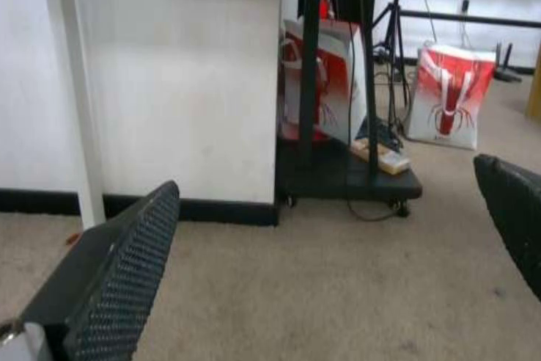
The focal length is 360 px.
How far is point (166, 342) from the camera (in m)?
0.638
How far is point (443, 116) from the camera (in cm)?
147.0
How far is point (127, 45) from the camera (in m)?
0.808
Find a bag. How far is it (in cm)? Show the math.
Location: (454, 76)
Endpoints: (414, 88), (481, 101)
Apparent size = √((481 - 414)² + (101 - 88)²) = 68 px
Actual size ≈ 26.5 cm
Distance from the camera = focal length × actual size / apparent size = 360 × 26.5 / 68 = 140.3 cm
